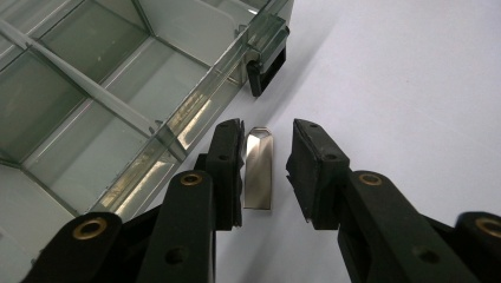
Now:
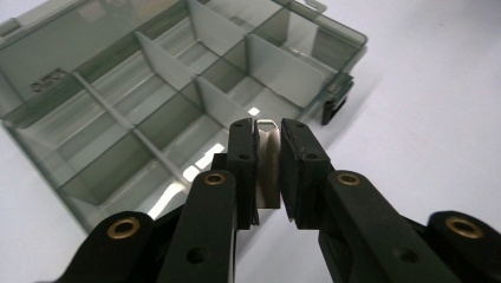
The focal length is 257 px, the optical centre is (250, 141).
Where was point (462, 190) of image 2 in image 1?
[443, 166]
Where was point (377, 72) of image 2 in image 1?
[329, 15]
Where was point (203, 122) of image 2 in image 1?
[87, 109]
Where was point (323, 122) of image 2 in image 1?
[253, 92]
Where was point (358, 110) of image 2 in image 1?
[305, 69]
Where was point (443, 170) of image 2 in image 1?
[418, 141]
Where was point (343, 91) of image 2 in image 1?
[272, 44]
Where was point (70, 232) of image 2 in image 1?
out of view
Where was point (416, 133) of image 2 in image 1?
[382, 94]
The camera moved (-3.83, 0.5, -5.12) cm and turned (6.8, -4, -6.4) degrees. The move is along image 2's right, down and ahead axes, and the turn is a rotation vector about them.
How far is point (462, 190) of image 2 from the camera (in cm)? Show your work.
Match in image 1: (443, 166)
Lens distortion: small
Without the rotation = (443, 166) rotated by (-6.8, 4, 6.4) degrees = (472, 224)
Disparity in y = 224 - 190 = 34 px
Pixels from centre = 224 - 141 = 83 px
Depth = (focal length * move down - pixels from centre * move ahead) / disparity = (257 * 0.5 - 83 * (-5.12)) / 34 = (128.5 - (-424.96)) / 34 = 553.46 / 34 = 16.3 cm
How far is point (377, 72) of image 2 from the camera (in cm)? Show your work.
Match in image 1: (329, 15)
Lens distortion: small
Without the rotation = (329, 15) rotated by (-6.8, 4, 6.4) degrees = (357, 58)
Disparity in x = 357 - 377 = -20 px
Pixels from centre = 357 - 250 = 107 px
Depth = (focal length * move right - pixels from centre * move ahead) / disparity = (257 * (-3.83) - 107 * (-5.12)) / (-20) = (-984.31 - (-547.84)) / (-20) = -436.47 / (-20) = 21.8 cm
